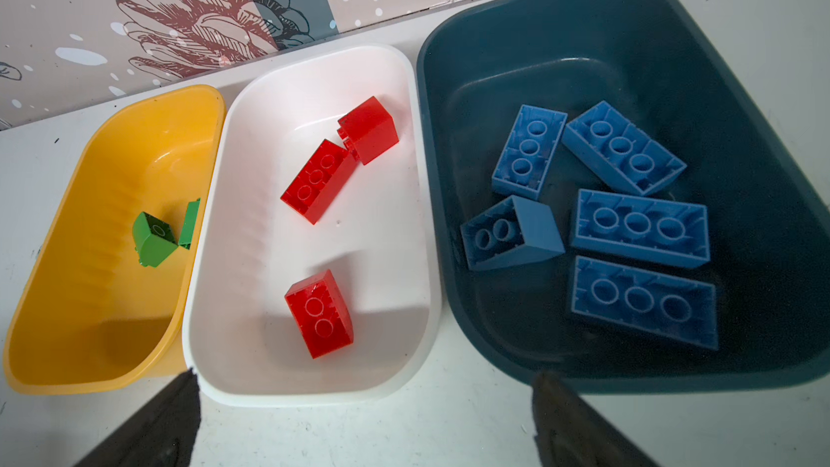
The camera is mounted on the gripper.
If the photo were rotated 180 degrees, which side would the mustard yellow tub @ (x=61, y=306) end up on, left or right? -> Right
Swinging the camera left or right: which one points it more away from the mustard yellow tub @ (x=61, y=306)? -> Right
